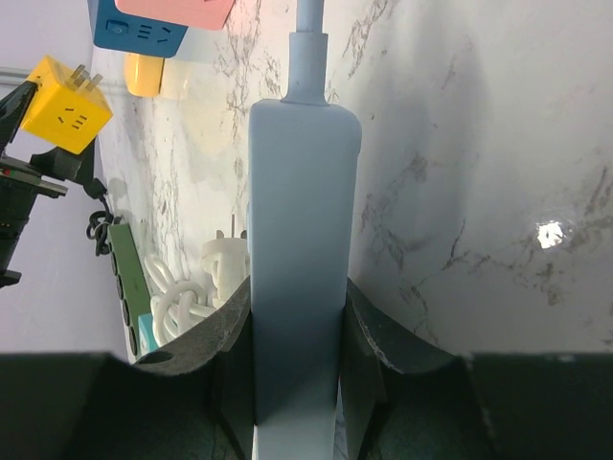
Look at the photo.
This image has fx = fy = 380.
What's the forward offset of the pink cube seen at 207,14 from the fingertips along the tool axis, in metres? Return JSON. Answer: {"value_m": 0.151}
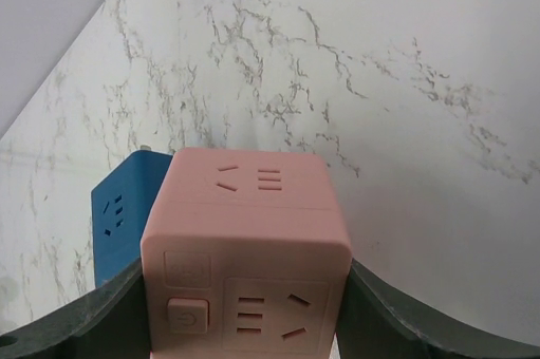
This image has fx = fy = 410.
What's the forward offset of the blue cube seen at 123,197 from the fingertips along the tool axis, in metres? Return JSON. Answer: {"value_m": 0.052}
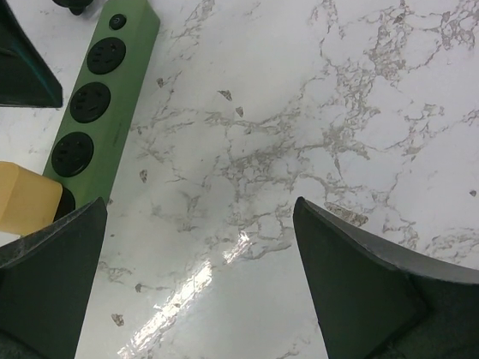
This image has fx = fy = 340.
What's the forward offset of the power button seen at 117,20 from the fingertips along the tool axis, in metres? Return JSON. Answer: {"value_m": 0.201}
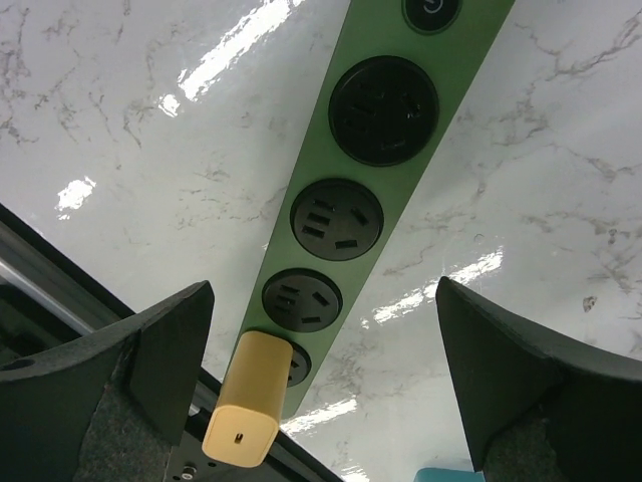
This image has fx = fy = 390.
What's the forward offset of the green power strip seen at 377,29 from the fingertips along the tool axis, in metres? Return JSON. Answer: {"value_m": 0.045}
